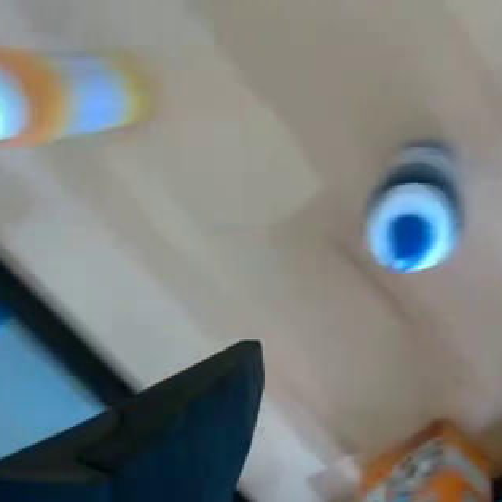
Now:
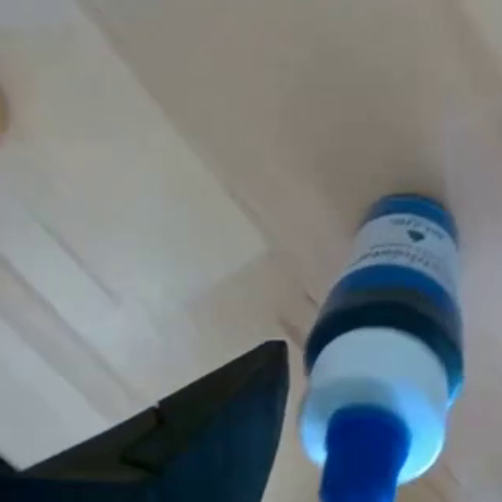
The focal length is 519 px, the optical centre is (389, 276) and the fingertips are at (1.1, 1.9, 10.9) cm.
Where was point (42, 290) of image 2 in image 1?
[161, 227]
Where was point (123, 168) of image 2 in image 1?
[227, 135]
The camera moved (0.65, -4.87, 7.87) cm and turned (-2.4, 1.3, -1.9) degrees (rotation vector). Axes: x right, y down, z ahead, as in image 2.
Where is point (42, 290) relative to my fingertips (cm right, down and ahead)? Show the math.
Same point in image 1: (161, 227)
Lens distortion: small
With the camera's turn undone = (161, 227) rotated by (2.4, -1.3, 1.9) degrees = (148, 196)
Shift in x = 148 - 42 = 106 px
Pixels from centre = 148 - 389 = -241 px
Depth = (focal length * move right - pixels from centre * move ahead) / shift = (519 * 0.65 - (-241) * 7.87) / 106 = (337.35 - (-1896.67)) / 106 = 2234.02 / 106 = 21.1 cm
Right of the camera ~ -14.3 cm
Down from the camera ~ 0.6 cm
From the fingertips = (right, down, depth) - fingertips = (-14.3, 0.6, 21.1) - (1.1, 1.9, 10.9) = (-15.4, -1.3, 10.2) cm
Between the fingers? no
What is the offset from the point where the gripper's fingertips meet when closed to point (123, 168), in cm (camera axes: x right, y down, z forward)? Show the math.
Same point in image 1: (227, 135)
Lens distortion: small
With the camera's turn undone = (227, 135) rotated by (2.4, -1.3, 1.9) degrees = (217, 105)
Shift in x = 217 - 123 = 94 px
Pixels from centre = 217 - 389 = -172 px
Depth = (focal length * move right - pixels from centre * move ahead) / shift = (519 * 0.65 - (-172) * 7.87) / 94 = (337.35 - (-1353.64)) / 94 = 1690.99 / 94 = 18.0 cm
Right of the camera = (x - centre x) * depth / focal length = (123 - 389) * 18.0 / 519 = -9.2 cm
Down from the camera = (y - centre y) * depth / focal length = (168 - 276) * 18.0 / 519 = -3.7 cm
From the fingertips = (right, down, depth) - fingertips = (-9.2, -3.7, 18.0) - (1.1, 1.9, 10.9) = (-10.3, -5.6, 7.1) cm
Between the fingers? no
